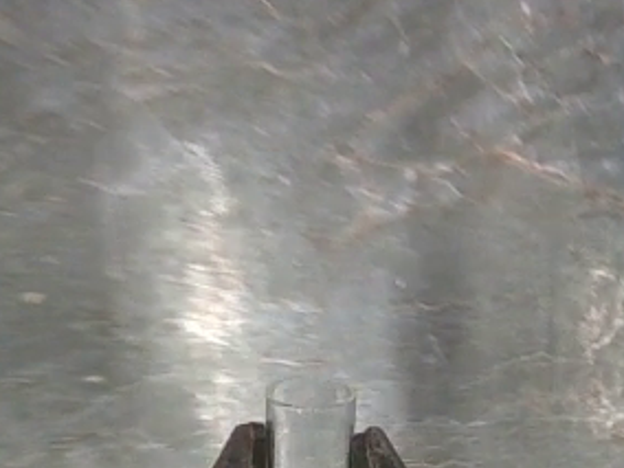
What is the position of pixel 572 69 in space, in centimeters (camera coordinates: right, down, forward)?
(5.8, -3.6, 19.5)

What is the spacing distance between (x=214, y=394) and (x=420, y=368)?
0.052 metres

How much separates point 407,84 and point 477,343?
62 millimetres

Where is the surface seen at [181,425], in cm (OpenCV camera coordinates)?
(-3.3, 4.9, 21.6)

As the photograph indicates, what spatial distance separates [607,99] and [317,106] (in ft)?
0.213

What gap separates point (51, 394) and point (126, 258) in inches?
1.66

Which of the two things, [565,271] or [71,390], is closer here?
[565,271]

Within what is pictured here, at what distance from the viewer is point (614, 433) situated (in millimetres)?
197

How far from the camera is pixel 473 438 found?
203 mm

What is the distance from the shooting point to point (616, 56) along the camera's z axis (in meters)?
0.193

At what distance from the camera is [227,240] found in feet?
0.692

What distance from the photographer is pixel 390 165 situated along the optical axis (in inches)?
8.00

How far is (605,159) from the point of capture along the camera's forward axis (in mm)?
195

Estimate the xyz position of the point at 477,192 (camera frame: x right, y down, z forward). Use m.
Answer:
(0.038, -0.009, 0.200)

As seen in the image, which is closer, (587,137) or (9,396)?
(587,137)

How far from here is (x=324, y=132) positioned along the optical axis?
20.6 cm

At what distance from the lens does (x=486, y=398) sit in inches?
7.95

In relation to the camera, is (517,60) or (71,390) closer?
(517,60)

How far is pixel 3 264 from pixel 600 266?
147mm

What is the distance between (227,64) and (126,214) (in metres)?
0.044

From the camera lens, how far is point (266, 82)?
207 mm
